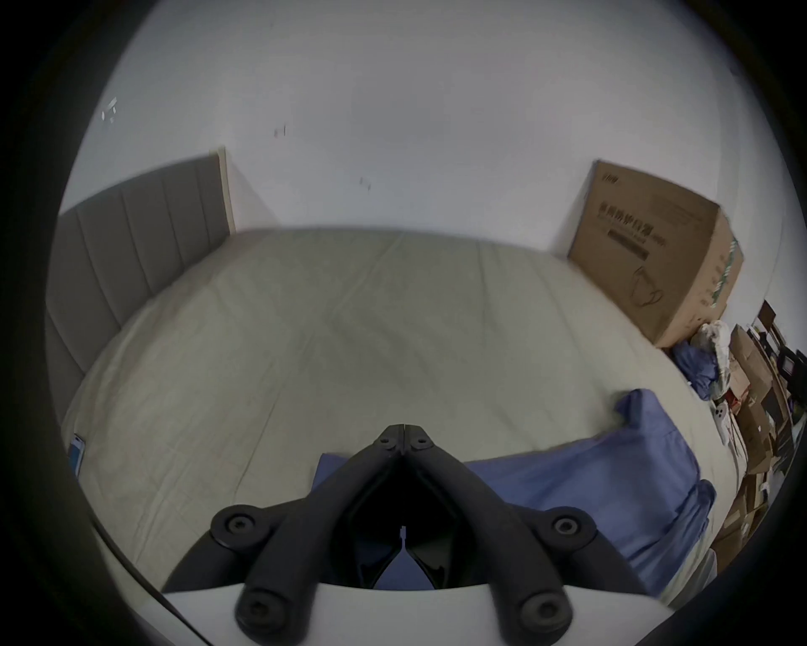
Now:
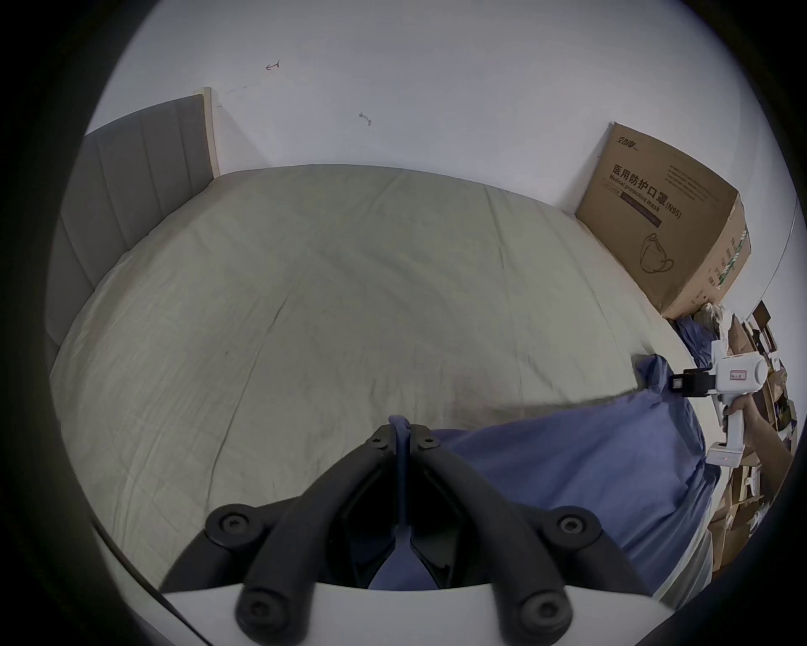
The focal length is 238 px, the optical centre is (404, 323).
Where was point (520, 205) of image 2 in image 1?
[511, 256]
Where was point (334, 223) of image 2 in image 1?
[337, 290]
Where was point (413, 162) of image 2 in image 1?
[411, 221]
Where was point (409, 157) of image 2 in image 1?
[406, 217]
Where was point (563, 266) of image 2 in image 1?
[546, 315]
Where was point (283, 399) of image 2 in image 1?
[294, 440]
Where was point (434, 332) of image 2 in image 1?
[417, 389]
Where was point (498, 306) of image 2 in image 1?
[476, 362]
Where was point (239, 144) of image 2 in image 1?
[252, 202]
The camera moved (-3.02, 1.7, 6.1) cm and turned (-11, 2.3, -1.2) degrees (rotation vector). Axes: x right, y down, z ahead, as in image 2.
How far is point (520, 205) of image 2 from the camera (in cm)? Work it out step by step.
Same point in image 1: (511, 256)
Lens distortion: too large to triangulate
Depth ≈ 66.0 cm
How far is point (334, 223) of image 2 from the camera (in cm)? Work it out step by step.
Same point in image 1: (337, 290)
Lens distortion: too large to triangulate
Depth ≈ 38.5 cm
